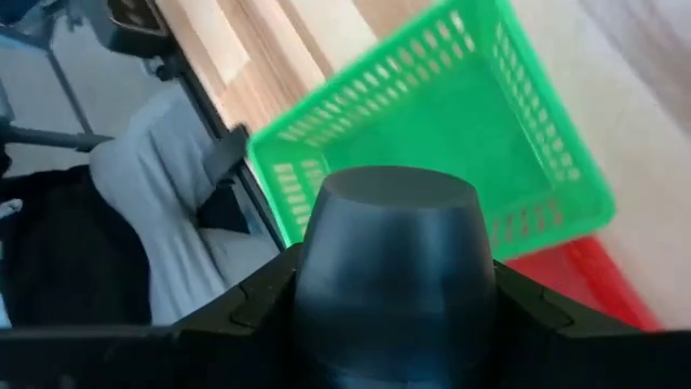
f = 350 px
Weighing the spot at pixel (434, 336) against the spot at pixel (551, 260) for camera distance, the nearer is the spot at pixel (434, 336).
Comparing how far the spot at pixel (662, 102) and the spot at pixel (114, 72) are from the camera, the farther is the spot at pixel (114, 72).
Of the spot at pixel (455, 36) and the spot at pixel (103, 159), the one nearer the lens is the spot at pixel (455, 36).
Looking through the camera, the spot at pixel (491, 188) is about 20.1 cm away.
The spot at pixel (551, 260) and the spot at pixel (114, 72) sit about 196.2 cm from each other.
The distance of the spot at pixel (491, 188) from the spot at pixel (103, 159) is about 76.9 cm.
